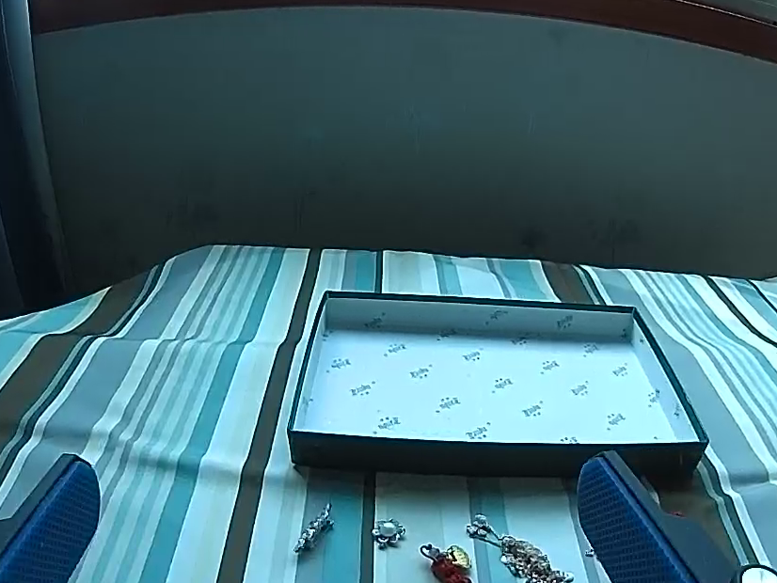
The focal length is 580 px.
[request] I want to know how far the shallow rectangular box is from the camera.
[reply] 52.6 cm
